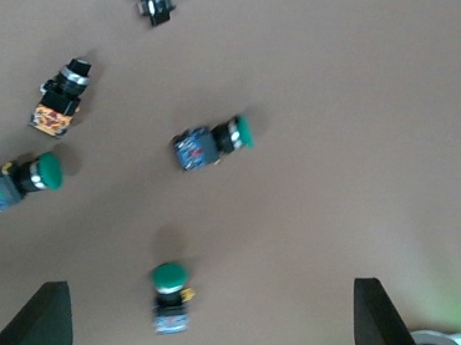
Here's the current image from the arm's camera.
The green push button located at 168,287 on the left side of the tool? Yes
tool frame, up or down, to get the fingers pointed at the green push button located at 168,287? Down
